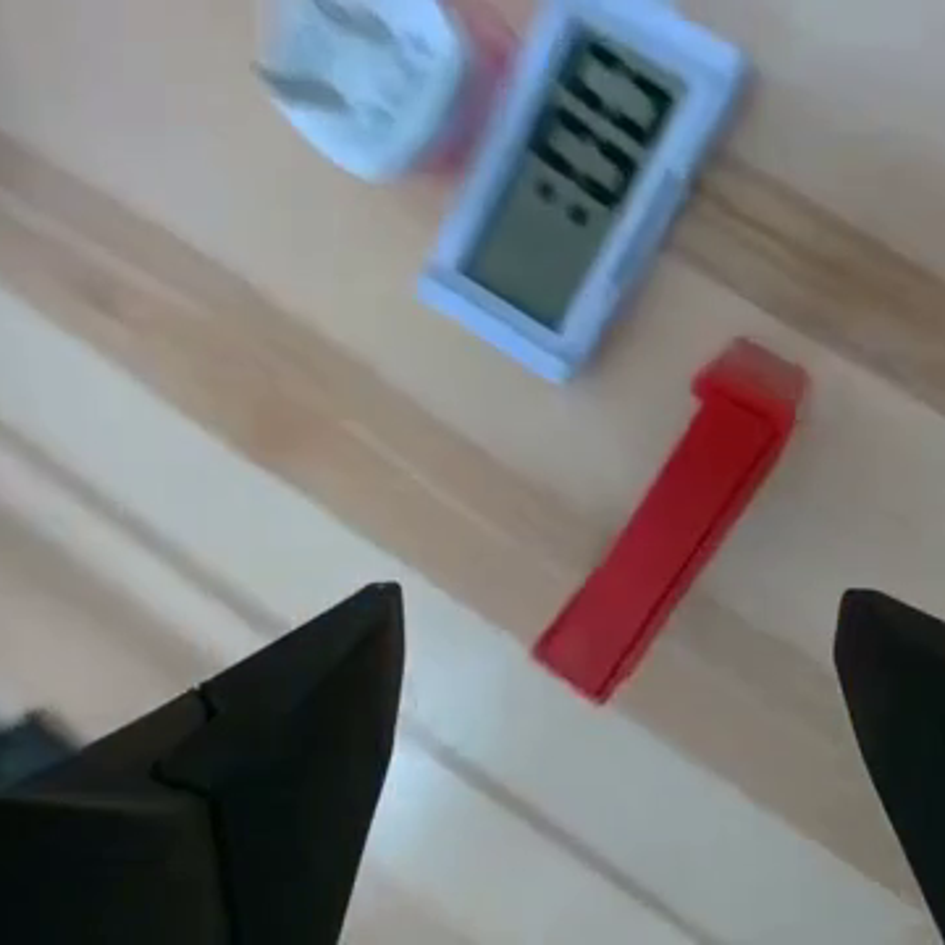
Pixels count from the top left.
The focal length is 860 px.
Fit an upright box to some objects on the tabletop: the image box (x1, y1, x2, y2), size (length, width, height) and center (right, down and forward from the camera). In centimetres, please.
- red plastic block: [533, 339, 808, 704], [6.0, 1.6, 3.4], [3.6, 0.7, 15.0] cm

